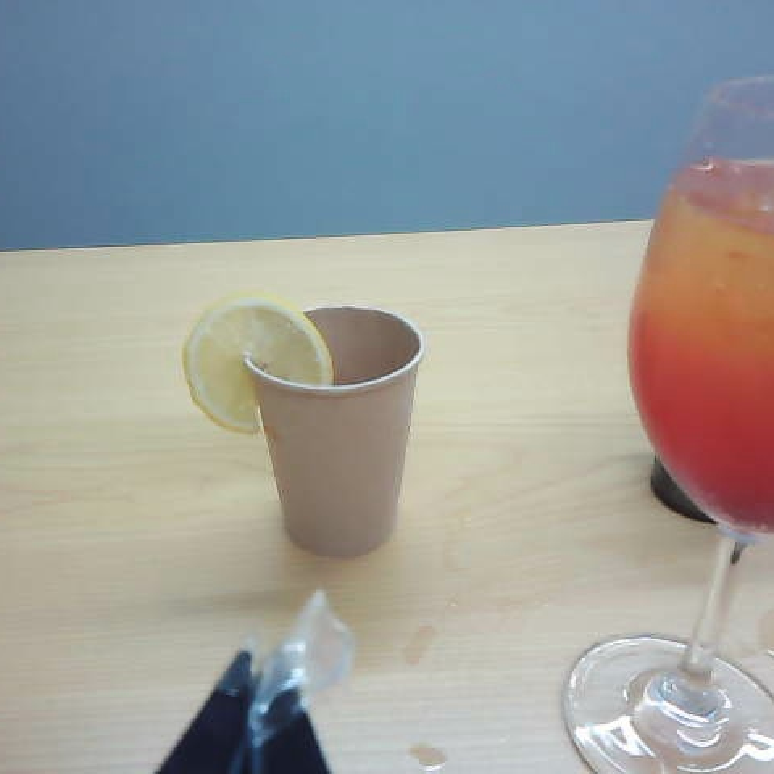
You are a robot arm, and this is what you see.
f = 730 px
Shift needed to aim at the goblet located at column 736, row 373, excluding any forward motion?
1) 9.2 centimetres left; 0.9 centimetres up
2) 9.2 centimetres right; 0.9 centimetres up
2
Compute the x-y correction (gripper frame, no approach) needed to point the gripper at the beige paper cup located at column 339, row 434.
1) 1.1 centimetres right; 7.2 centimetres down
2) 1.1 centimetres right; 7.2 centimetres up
1
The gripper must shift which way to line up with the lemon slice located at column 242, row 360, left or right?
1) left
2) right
1
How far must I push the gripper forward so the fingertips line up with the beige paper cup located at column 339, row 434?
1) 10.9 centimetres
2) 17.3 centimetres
2
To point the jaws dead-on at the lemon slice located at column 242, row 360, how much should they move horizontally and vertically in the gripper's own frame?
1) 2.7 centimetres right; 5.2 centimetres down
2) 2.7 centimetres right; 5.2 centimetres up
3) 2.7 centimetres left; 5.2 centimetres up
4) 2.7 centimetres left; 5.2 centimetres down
4
